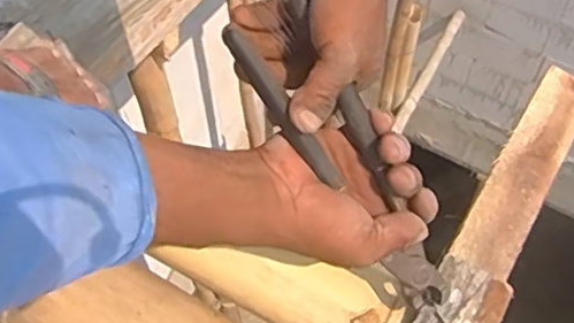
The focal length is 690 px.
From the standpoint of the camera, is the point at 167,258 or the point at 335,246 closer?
the point at 335,246

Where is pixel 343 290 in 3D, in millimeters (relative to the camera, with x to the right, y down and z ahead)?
(41, 94, 503)

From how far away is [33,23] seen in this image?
2.536 ft

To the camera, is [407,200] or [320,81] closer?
[320,81]

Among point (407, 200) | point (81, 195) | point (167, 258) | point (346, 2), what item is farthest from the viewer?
point (167, 258)

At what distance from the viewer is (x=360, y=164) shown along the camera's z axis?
45.4 cm

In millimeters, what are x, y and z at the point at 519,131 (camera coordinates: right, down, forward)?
(218, -28, 632)

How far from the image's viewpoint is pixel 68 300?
0.481 meters

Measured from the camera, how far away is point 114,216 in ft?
1.074

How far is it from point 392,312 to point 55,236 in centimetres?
27.0

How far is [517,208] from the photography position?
0.602 metres

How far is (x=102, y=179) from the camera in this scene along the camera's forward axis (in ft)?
1.060

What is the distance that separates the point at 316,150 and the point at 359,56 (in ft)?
0.215

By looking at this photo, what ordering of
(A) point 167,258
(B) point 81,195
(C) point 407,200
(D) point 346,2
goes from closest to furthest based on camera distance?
(B) point 81,195 → (D) point 346,2 → (C) point 407,200 → (A) point 167,258

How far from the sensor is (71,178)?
12.24 inches

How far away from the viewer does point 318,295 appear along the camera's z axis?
0.502 metres

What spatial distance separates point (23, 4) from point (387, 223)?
1.675 feet

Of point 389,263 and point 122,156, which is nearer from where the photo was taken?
point 122,156

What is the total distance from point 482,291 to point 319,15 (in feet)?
0.724

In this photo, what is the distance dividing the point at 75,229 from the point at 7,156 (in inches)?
1.70

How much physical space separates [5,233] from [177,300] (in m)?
0.228

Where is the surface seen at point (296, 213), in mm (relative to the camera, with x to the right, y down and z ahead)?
(6, 31, 410)

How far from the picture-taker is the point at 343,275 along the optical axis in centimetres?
50.7
